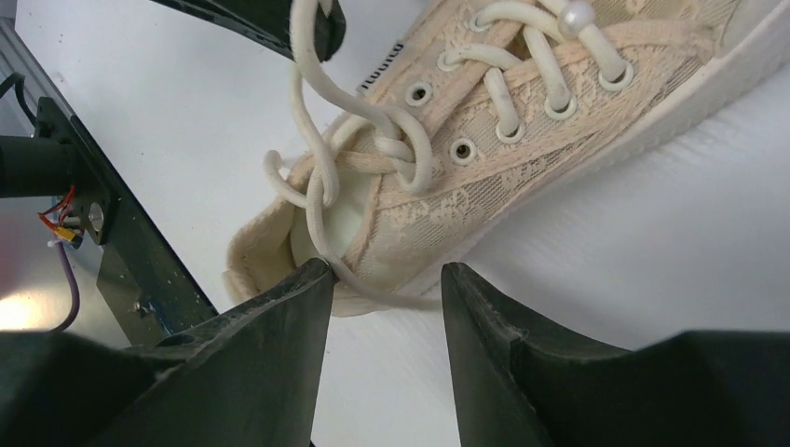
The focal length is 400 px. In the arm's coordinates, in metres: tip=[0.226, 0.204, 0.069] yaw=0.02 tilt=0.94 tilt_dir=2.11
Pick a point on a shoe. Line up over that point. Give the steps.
Shoe: pixel (522, 90)
Spot straight below the gripper: (385, 271)
Gap right in the picture ≈ 0.046 m
Gap up in the picture ≈ 0.061 m
Picture right, in the arm's axes = (cos(yaw), sin(yaw)) = (cos(0.02), sin(0.02)) = (1.000, 0.020)
Picture up, in the arm's axes = (-sin(yaw), cos(yaw)) = (-0.020, 1.000)
Move = gap right × picture right + gap up × picture up = 0.046 × (1.000, 0.020) + 0.061 × (-0.020, 1.000) = (0.045, 0.062) m
Goal = tip + move = (0.226, 0.204) + (0.045, 0.062) = (0.271, 0.266) m
Distance to move = √(0.045² + 0.062²) = 0.077 m
Lined up already (within 0.02 m)? 0.077 ≥ 0.02, so no
